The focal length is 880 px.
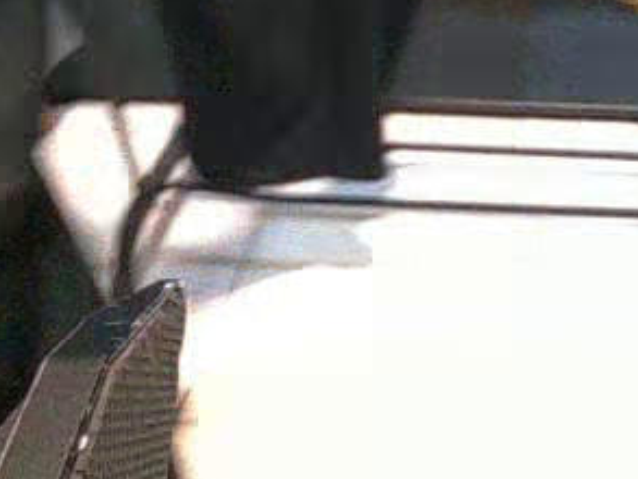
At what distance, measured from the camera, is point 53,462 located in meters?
0.079

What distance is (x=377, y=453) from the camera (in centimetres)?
94.0

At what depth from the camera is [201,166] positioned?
0.998 m

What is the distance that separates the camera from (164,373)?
103mm

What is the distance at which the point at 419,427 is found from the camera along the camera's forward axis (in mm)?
955

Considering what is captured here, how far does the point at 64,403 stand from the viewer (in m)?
0.085

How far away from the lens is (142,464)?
0.091 m

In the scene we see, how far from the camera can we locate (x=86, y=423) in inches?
3.26
